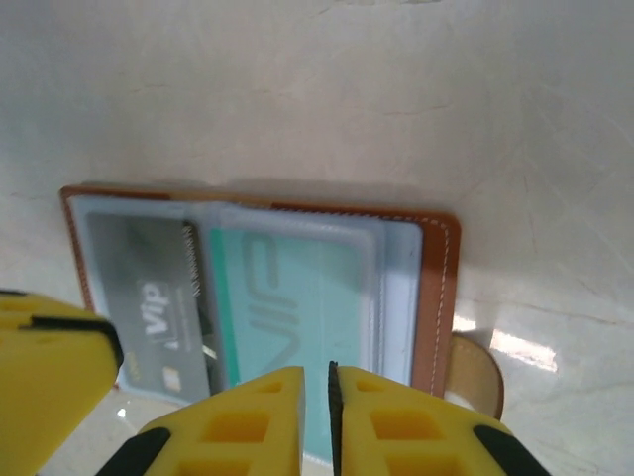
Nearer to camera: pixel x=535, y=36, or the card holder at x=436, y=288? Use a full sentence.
Between pixel x=535, y=36 and the card holder at x=436, y=288, the one closer to the camera is pixel x=535, y=36.

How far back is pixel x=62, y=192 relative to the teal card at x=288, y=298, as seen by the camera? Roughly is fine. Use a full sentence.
Relative to the camera, pixel x=62, y=192 is deeper than the teal card at x=288, y=298 by 39 mm.

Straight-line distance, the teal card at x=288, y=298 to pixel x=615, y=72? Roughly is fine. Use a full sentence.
The 3D distance between the teal card at x=288, y=298 and pixel x=615, y=72 comes to 106 mm.

